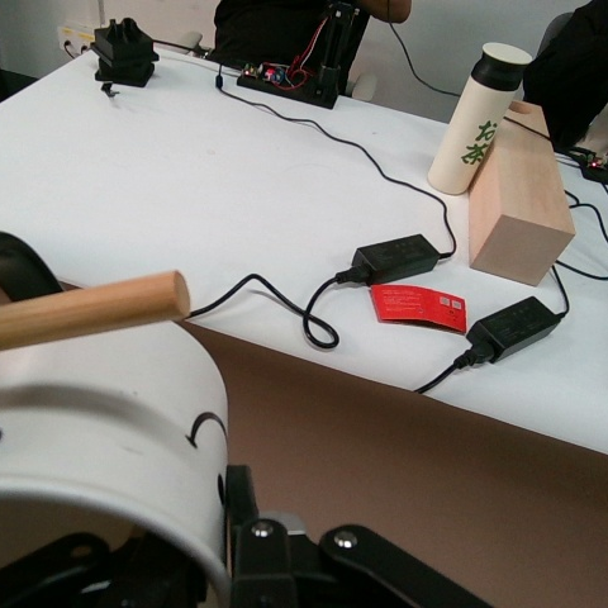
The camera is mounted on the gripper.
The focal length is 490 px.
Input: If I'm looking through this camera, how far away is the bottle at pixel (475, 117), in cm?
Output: approximately 71.7 centimetres
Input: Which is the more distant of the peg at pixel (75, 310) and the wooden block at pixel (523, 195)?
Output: the wooden block
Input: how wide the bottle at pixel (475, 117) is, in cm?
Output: approximately 6.7 centimetres
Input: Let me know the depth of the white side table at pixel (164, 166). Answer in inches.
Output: approximately 29.3 inches
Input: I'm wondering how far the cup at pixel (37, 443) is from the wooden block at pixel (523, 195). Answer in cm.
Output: approximately 70.2 centimetres
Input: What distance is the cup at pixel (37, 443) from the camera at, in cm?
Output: approximately 10.6 centimetres
